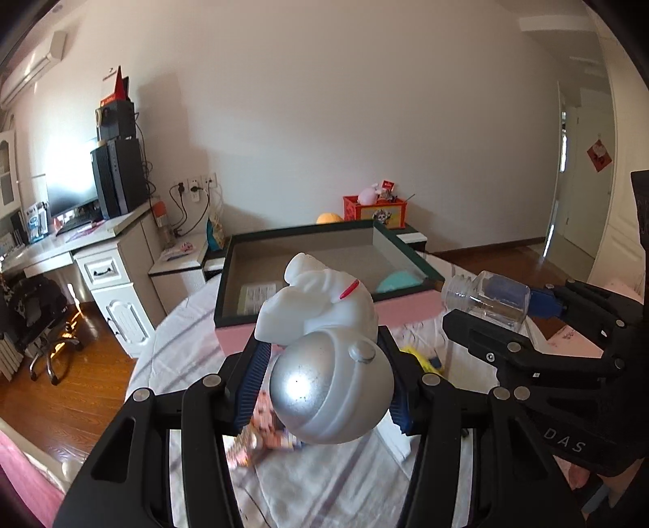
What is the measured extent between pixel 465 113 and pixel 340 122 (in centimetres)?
102.0

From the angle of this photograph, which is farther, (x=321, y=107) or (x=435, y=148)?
(x=435, y=148)

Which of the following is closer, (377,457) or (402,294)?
(377,457)

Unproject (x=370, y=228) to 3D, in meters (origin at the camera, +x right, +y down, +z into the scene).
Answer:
(0.104, -0.078, 0.492)

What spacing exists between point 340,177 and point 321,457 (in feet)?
4.748

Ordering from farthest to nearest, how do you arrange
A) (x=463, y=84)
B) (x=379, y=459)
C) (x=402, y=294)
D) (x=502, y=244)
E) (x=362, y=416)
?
(x=502, y=244) → (x=463, y=84) → (x=402, y=294) → (x=379, y=459) → (x=362, y=416)

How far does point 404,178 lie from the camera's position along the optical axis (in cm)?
151.8

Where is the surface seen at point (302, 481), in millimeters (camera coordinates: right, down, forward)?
(-13, 170, 144)

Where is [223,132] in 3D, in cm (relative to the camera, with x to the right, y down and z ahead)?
(-52.0, -73.4, 115.4)

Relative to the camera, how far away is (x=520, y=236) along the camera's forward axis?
2085 millimetres

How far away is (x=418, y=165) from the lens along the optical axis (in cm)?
149.6

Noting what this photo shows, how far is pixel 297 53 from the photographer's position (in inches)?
40.25

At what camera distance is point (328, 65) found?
3.578 ft

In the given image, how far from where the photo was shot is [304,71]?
1.085 metres

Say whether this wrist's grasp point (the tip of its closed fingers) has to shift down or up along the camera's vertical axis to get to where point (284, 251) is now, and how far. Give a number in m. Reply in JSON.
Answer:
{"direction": "up", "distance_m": 0.065}

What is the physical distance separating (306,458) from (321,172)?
4.651 feet

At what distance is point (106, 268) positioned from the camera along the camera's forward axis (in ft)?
2.609

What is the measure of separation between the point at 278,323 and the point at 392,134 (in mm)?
1607

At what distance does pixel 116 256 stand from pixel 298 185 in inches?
40.82

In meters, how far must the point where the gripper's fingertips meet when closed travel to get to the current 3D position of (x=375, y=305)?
0.158

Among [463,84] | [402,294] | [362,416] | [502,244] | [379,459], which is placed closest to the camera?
[362,416]

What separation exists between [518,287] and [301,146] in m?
1.378

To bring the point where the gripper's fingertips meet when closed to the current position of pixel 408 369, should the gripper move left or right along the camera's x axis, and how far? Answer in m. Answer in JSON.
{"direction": "right", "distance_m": 0.032}

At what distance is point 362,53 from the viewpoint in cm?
108.0

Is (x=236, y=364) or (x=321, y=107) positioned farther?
(x=321, y=107)

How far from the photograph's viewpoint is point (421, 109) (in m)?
1.312

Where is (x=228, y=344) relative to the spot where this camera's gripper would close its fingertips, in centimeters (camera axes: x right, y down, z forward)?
(-10.1, 5.2, 12.7)
